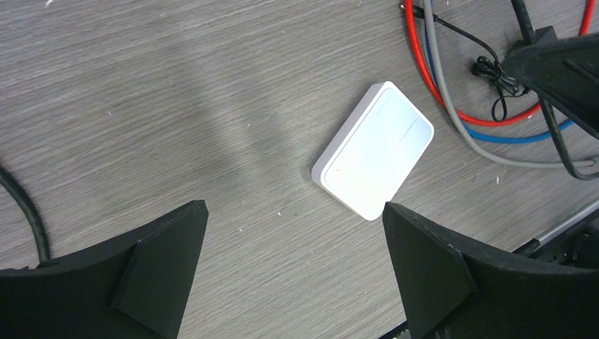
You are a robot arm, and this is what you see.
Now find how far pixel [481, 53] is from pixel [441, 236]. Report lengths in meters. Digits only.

0.287

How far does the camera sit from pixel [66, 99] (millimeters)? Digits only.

200

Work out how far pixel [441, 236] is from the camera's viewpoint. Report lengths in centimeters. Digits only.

9.6

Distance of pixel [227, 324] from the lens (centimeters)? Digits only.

25.9

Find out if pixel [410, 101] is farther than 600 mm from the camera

Nope

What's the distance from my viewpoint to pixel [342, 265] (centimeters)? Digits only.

28.8

